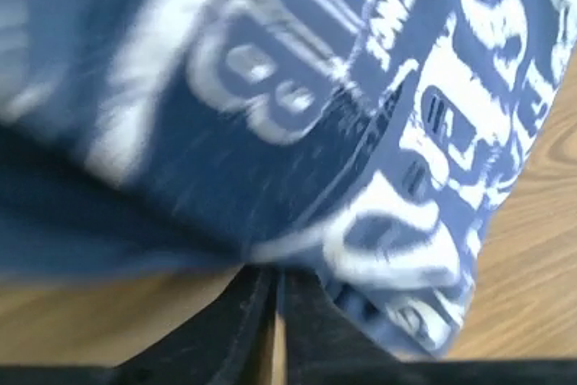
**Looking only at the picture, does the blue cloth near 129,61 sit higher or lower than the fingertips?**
higher

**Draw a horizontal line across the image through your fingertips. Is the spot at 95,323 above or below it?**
below

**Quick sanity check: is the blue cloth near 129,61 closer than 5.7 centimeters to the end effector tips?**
no

